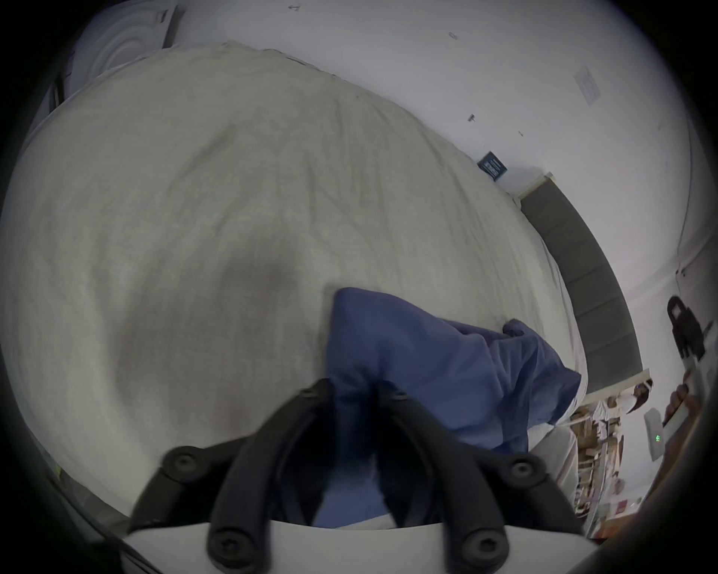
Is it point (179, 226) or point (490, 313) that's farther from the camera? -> point (490, 313)
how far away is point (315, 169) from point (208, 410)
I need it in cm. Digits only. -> 21.3
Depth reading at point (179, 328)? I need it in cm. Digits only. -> 8.5
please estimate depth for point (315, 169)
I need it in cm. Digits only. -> 18.7
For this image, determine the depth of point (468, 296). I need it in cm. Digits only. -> 23.1
